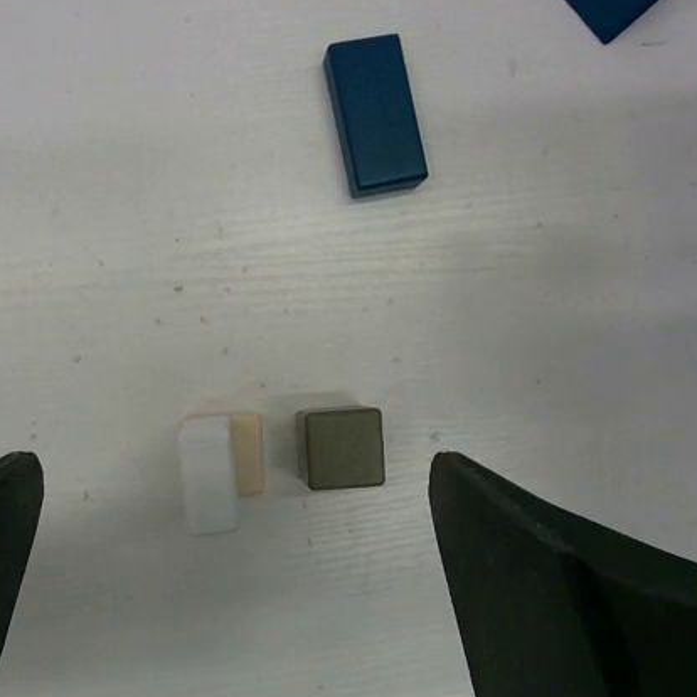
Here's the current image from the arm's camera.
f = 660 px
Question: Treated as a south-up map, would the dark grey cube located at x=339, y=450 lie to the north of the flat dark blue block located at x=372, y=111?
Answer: yes

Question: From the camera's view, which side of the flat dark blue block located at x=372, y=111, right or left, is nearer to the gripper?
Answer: left

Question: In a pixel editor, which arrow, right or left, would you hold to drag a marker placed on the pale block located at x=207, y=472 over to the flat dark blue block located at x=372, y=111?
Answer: right

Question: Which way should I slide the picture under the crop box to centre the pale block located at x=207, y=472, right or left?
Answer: right

